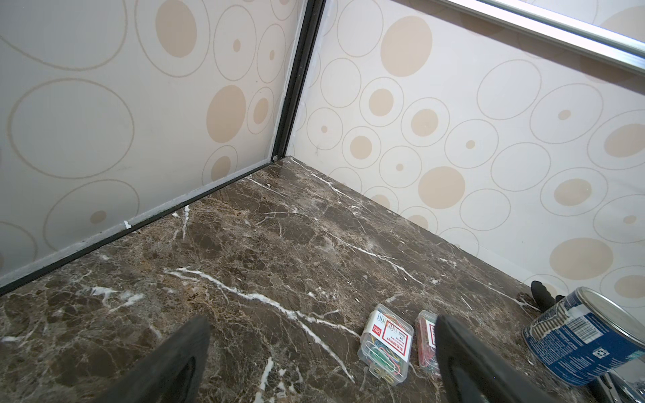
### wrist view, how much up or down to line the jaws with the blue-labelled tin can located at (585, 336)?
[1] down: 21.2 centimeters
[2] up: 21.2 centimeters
1

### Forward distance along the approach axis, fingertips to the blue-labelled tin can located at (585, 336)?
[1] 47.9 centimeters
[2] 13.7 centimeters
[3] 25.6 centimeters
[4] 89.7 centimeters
2

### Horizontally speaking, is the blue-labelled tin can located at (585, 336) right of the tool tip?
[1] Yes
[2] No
1

